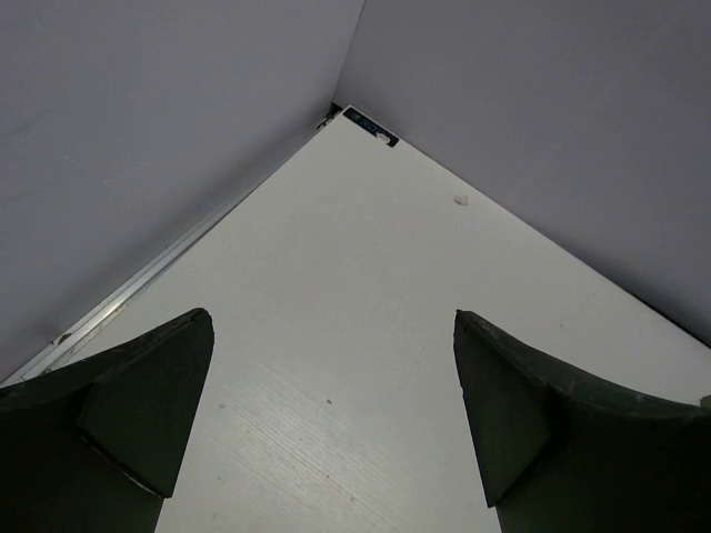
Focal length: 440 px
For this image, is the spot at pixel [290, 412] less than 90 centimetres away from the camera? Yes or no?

Yes

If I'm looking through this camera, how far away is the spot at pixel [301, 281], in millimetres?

About 583 millimetres

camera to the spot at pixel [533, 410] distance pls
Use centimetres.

About 8.4 centimetres

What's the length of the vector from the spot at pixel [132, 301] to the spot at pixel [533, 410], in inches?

About 20.0 inches

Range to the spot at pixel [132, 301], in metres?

About 0.505 metres

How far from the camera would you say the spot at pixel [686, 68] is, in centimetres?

About 54.7 centimetres

